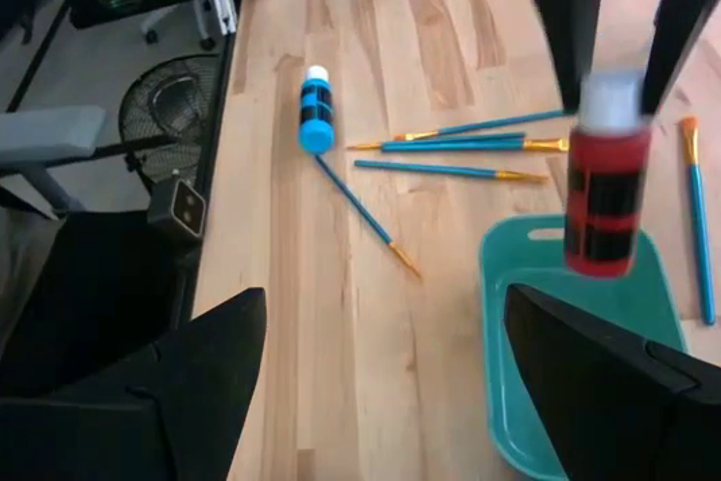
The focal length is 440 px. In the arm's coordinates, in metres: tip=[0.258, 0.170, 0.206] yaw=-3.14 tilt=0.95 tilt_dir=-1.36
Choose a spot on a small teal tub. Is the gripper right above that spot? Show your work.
Small teal tub: pixel (628, 299)
Spot straight below the gripper: (464, 431)
Error right in the image ≈ 0.119 m
Error up in the image ≈ 0.076 m
Image right, in the arm's axes = (cos(yaw), sin(yaw)) = (cos(-3.14), sin(-3.14)) = (-1.000, -0.002)
Image up, in the arm's axes = (-sin(yaw), cos(yaw)) = (0.002, -1.000)
Move = error right * image right + error up * image up = 0.119 * (-1.000, -0.002) + 0.076 * (0.002, -1.000) = (-0.119, -0.076) m
New position = tip + move = (0.258, 0.170) + (-0.119, -0.076) = (0.139, 0.094) m
Distance to move = sqrt((-0.119)^2 + (-0.076)^2) = 0.141 m
Lined up (within 0.02 m)? 0.141 >= 0.02, so no
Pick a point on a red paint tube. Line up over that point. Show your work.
Red paint tube: pixel (609, 136)
Spot straight below the gripper: (464, 431)
Error right in the image ≈ 0.085 m
Error up in the image ≈ 0.092 m
Image right, in the arm's axes = (cos(yaw), sin(yaw)) = (cos(-3.14), sin(-3.14)) = (-1.000, -0.002)
Image up, in the arm's axes = (-sin(yaw), cos(yaw)) = (0.002, -1.000)
Move = error right * image right + error up * image up = 0.085 * (-1.000, -0.002) + 0.092 * (0.002, -1.000) = (-0.085, -0.092) m
New position = tip + move = (0.258, 0.170) + (-0.085, -0.092) = (0.173, 0.078) m
Distance to move = sqrt((-0.085)^2 + (-0.092)^2) = 0.125 m
Lined up already (within 0.02 m)? 0.125 >= 0.02, so no
